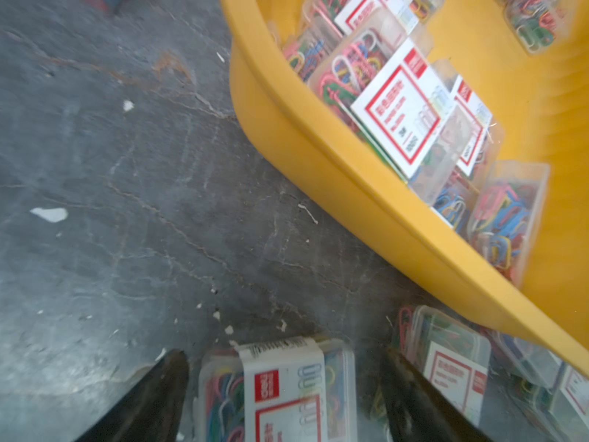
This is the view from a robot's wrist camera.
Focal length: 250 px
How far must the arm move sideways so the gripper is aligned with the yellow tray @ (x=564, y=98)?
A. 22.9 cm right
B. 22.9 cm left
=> A
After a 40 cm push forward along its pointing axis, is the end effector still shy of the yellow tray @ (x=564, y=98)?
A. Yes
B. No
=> B
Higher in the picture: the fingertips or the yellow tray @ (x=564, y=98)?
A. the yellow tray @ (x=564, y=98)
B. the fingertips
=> A
